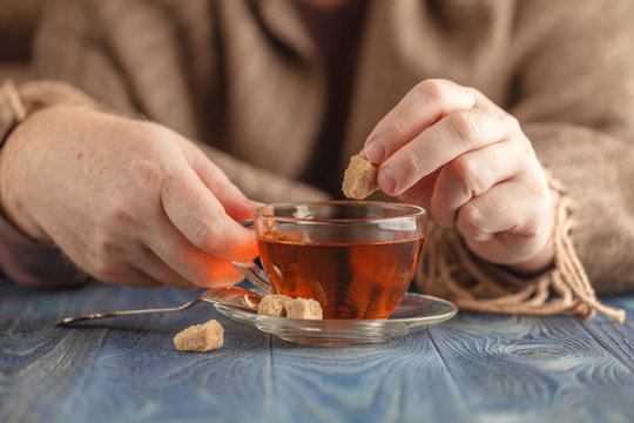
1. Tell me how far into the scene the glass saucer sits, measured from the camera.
roughly 19.2 inches
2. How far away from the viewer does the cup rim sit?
roughly 20.3 inches
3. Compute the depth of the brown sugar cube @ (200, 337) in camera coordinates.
roughly 20.0 inches
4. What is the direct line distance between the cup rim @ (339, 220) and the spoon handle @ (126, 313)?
roughly 5.8 inches
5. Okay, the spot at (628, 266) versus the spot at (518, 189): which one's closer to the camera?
the spot at (518, 189)
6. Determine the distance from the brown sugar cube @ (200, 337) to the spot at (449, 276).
roughly 8.2 inches
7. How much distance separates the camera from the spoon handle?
roughly 22.4 inches
